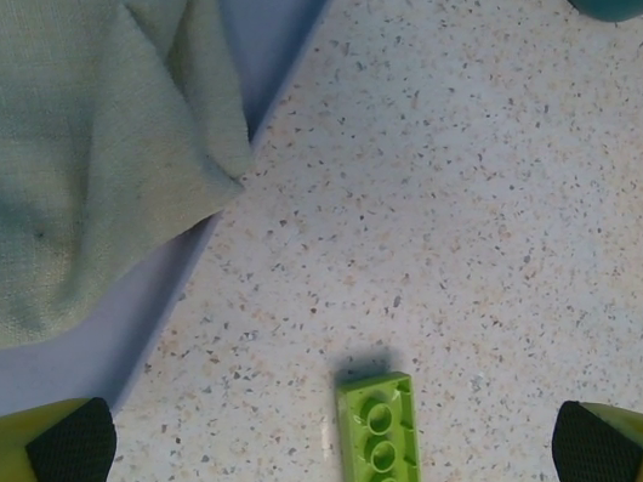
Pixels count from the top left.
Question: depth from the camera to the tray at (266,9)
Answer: 186 millimetres.

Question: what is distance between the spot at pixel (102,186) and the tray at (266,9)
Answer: 101 millimetres.

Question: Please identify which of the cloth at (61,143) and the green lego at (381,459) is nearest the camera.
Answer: The cloth.

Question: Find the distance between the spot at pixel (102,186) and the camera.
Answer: 131 millimetres.

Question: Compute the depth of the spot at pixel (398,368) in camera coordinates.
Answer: 212 millimetres.

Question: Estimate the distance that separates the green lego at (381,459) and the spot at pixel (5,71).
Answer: 187 millimetres.

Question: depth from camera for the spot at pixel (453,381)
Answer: 225 millimetres.

